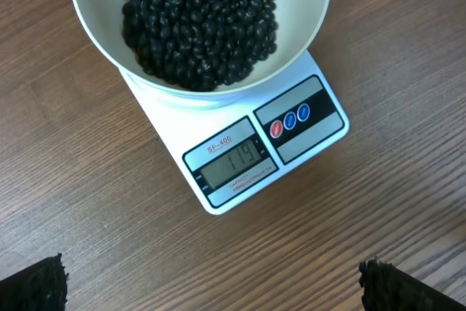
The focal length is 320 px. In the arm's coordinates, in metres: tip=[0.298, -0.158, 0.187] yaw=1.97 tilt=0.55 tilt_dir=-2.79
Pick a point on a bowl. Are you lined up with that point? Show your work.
Bowl: pixel (103, 39)
Where the gripper would land: (214, 221)
Error right in the picture ≈ -0.074 m
Error up in the picture ≈ 0.125 m
Picture right, in the arm's axes = (cos(yaw), sin(yaw)) = (cos(1.97), sin(1.97)) = (-0.389, 0.921)
Picture up, in the arm's axes = (-sin(yaw), cos(yaw)) = (-0.921, -0.389)
Move = error right × picture right + error up × picture up = -0.074 × (-0.389, 0.921) + 0.125 × (-0.921, -0.389) = (-0.086, -0.117) m
Goal = tip + move = (0.298, -0.158) + (-0.086, -0.117) = (0.212, -0.275) m
Distance to move = √((-0.086)² + (-0.117)²) = 0.145 m
Lined up (within 0.02 m)? 0.145 ≥ 0.02, so no
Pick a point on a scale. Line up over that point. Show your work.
Scale: pixel (310, 133)
Where the gripper would land: (214, 221)
Error right in the picture ≈ 0.085 m
Error up in the picture ≈ 0.079 m
Picture right, in the arm's axes = (cos(yaw), sin(yaw)) = (cos(1.97), sin(1.97)) = (-0.389, 0.921)
Picture up, in the arm's axes = (-sin(yaw), cos(yaw)) = (-0.921, -0.389)
Move = error right × picture right + error up × picture up = 0.085 × (-0.389, 0.921) + 0.079 × (-0.921, -0.389) = (-0.106, 0.048) m
Goal = tip + move = (0.298, -0.158) + (-0.106, 0.048) = (0.192, -0.110) m
Distance to move = √((-0.106)² + 0.048²) = 0.116 m
Lined up already (within 0.02 m)? 0.116 ≥ 0.02, so no
